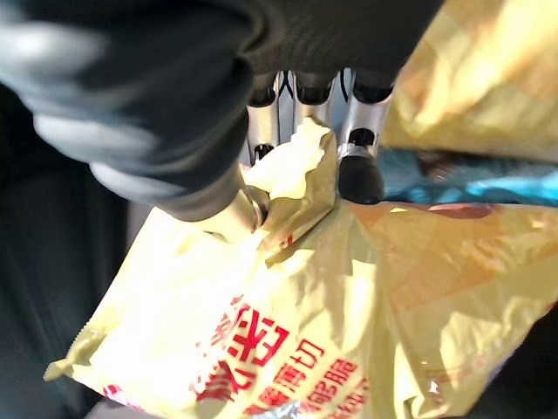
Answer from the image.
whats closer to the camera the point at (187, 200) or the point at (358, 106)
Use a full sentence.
Of the point at (187, 200) and the point at (358, 106), the one in front from the camera's view is the point at (187, 200).
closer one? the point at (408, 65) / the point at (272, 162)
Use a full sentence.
For the point at (408, 65) versus the point at (272, 162), closer to the camera is the point at (272, 162).
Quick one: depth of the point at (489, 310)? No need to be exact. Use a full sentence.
The camera sees the point at (489, 310) at a depth of 14 centimetres.
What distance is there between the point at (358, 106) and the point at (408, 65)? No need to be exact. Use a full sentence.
The straight-line distance between the point at (358, 106) and the point at (408, 65) is 10 centimetres.
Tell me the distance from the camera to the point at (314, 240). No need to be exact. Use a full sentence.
The camera sees the point at (314, 240) at a depth of 12 centimetres.
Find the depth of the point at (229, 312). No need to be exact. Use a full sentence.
Seen from the camera, the point at (229, 312) lies at a depth of 12 centimetres.
